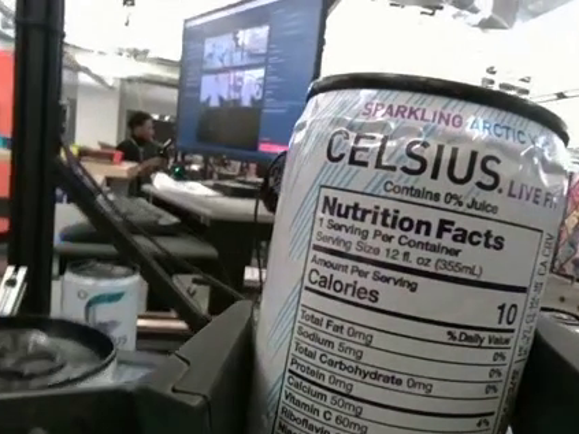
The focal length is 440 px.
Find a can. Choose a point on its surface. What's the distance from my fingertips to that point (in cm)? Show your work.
Where the fingertips would meet: at (380, 322), depth ≈ 10.9 cm
Can: at (425, 185), depth ≈ 7.3 cm
Forward = object depth - fingertip depth = 7.3 - 10.9 = -3.6 cm
Right of the fingertips ≈ 0.4 cm
Down from the fingertips ≈ -2.9 cm
Distance = √(forward² + right² + down²) = √((-3.6)² + 0.4² + (-2.9)²) = 4.6 cm
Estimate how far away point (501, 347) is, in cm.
7.8
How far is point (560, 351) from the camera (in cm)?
7.8
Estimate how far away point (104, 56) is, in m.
4.550
